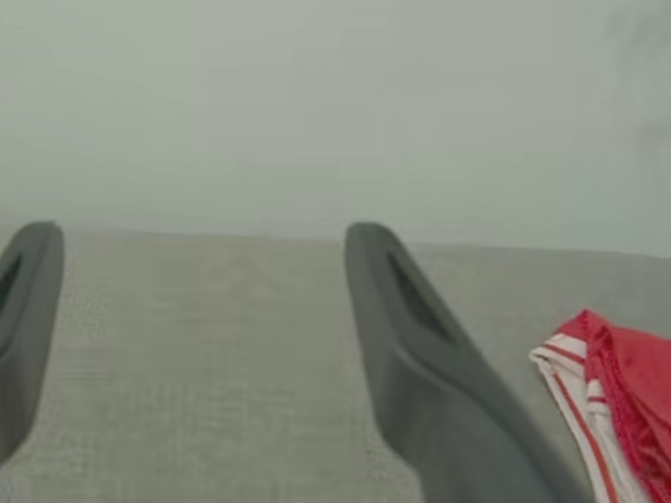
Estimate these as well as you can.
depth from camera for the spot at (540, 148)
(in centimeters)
approx. 68.0 cm

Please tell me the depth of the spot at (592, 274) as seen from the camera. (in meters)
approx. 0.498 m

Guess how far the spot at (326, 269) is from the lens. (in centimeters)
approx. 45.7 cm

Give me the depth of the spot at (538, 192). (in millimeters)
approx. 699 mm

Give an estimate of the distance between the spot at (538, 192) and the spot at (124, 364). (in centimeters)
approx. 47.1 cm

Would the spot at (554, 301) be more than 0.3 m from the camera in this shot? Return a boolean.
true

